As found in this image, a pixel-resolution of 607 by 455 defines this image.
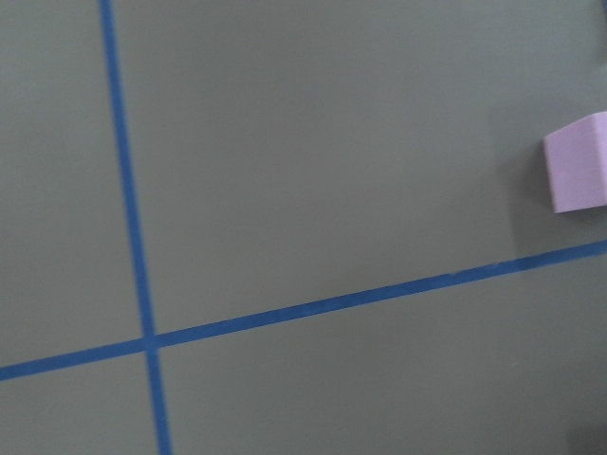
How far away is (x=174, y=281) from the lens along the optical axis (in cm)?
33.6

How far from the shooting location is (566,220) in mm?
340

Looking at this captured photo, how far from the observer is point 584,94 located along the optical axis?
0.35 meters

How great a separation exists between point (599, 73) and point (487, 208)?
14.3 centimetres

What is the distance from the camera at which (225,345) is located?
333 mm

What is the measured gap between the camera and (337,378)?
0.33 metres

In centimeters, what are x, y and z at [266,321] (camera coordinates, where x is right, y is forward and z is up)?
(-2.8, 33.5, -7.0)

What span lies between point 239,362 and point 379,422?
11.4 centimetres

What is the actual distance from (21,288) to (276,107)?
0.24 meters

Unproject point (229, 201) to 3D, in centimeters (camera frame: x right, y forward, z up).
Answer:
(-5.7, 34.1, 2.2)

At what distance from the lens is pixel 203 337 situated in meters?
0.33

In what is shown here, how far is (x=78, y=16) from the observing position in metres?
0.35

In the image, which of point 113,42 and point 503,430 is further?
point 113,42

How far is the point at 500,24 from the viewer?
352 mm

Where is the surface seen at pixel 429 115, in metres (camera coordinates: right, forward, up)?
(0.099, 0.346, 0.090)

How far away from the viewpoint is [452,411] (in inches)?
12.96

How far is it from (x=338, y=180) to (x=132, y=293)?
0.18 m

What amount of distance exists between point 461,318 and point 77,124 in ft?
1.09

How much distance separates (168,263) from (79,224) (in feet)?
0.25

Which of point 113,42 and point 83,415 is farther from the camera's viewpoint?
point 113,42
